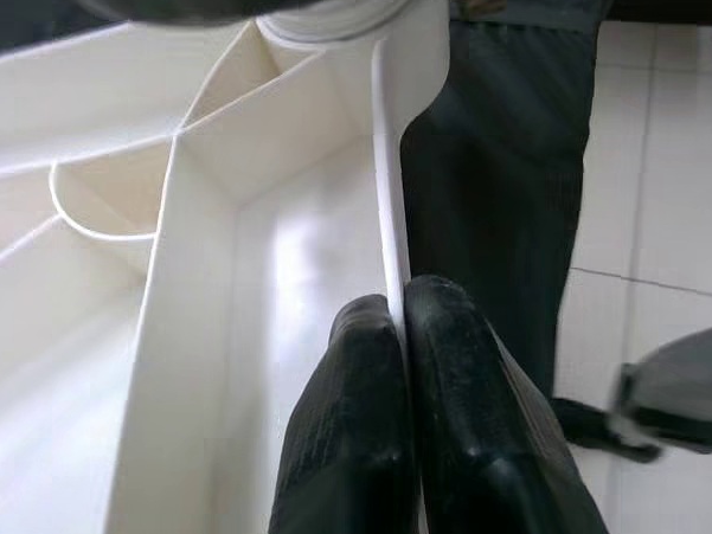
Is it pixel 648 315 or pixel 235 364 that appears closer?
pixel 235 364

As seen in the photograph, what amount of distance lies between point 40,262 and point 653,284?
0.95 m

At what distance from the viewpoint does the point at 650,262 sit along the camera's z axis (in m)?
0.87

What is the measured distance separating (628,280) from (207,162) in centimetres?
90.2

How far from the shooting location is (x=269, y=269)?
0.16 metres

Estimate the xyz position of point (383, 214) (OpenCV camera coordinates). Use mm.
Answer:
(6, -11, 98)

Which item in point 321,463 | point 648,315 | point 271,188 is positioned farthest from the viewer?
point 648,315

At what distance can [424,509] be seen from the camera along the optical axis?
6.4 centimetres

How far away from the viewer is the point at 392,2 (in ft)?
0.44

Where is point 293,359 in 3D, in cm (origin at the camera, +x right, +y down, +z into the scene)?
(-1.8, 2.6, 13.8)

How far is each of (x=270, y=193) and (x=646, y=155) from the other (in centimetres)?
100.7

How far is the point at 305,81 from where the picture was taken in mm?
152

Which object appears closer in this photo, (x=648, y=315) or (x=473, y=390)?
(x=473, y=390)

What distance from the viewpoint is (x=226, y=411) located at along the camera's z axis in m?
0.14

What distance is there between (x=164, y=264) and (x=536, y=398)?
0.336 ft

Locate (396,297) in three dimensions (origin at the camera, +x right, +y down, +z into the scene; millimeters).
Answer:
(7, 5, 86)

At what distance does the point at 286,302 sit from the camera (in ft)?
0.49

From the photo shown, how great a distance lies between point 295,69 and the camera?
0.493ft

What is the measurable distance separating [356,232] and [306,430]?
9.5 cm

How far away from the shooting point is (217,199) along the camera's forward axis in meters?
0.16

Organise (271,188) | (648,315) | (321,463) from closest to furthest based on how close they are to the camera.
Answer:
(321,463) < (271,188) < (648,315)

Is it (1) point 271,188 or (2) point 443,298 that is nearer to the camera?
(2) point 443,298
